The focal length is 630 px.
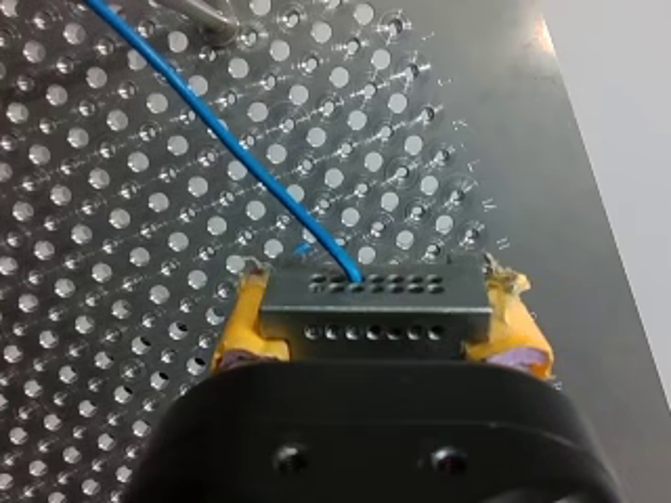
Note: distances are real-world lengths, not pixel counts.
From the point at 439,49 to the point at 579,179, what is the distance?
9.8 cm

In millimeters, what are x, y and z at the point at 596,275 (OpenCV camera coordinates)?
(141, 13, 333)

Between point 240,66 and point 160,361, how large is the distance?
6.37 inches

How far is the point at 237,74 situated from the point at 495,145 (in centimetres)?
13.3

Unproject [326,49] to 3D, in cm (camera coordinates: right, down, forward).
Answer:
(-0.4, -9.9, 31.3)

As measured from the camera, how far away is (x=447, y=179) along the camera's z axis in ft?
1.058

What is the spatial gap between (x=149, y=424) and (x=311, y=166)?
169mm

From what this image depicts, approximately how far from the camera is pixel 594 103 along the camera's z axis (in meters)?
0.331

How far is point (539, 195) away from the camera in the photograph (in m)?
0.323

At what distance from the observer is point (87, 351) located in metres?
0.350

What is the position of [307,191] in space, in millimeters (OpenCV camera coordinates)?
(-14, -31, 327)

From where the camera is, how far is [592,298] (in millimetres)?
335

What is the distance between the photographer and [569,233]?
32.7 centimetres

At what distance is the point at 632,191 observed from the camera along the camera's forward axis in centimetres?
34.1

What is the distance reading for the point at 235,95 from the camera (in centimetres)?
32.0

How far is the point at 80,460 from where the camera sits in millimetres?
364

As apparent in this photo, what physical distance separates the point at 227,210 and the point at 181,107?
0.055 meters

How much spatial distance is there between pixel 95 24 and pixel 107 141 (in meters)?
0.055
